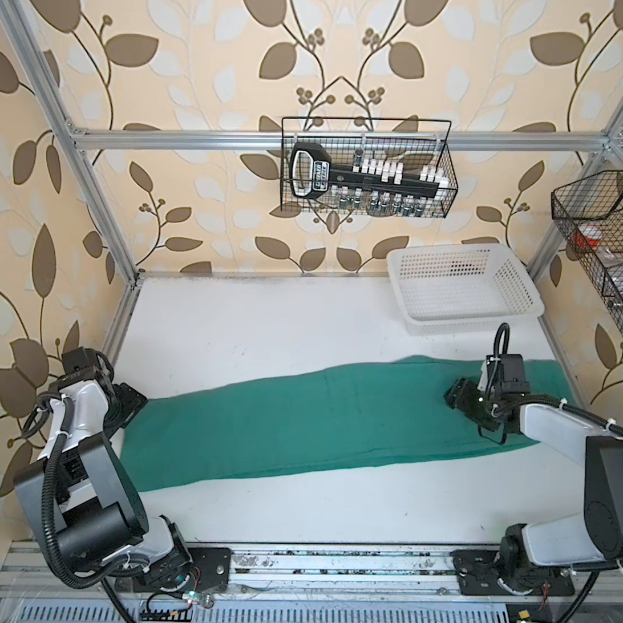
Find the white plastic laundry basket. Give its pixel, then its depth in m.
(439, 288), 1.195 m
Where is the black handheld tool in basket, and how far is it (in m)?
(312, 172), 0.860 m
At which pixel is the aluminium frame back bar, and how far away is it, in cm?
(85, 140), 92.8 cm
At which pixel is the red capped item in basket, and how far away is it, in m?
(586, 234), 0.890 m
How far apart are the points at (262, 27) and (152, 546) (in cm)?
89.1
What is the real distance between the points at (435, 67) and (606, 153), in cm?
43.9
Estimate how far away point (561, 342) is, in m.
1.144
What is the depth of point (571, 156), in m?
0.984
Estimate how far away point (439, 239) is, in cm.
117.0
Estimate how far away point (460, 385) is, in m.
0.881
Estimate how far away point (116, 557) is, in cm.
48.4
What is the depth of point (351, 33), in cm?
78.9
